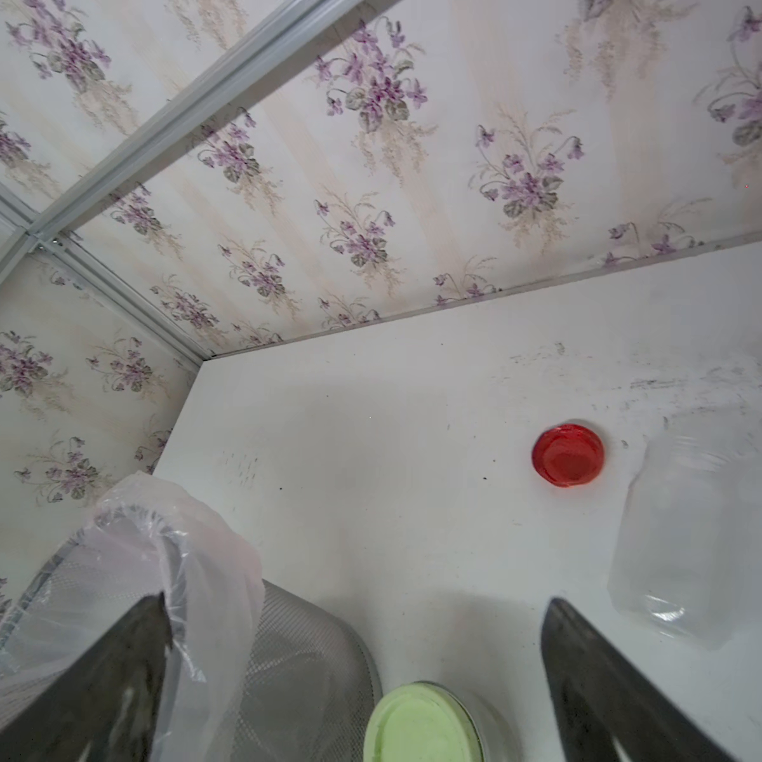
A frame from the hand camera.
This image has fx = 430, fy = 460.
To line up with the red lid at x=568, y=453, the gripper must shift right.
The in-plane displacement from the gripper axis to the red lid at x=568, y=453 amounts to 22cm right and 17cm down.
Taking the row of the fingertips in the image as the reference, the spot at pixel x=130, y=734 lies below it.
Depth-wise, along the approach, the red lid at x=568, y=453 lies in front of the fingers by 29cm.
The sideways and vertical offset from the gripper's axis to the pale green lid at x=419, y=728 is 5cm right and 24cm down.
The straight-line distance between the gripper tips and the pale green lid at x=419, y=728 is 27cm.
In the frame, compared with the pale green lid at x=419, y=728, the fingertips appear higher.
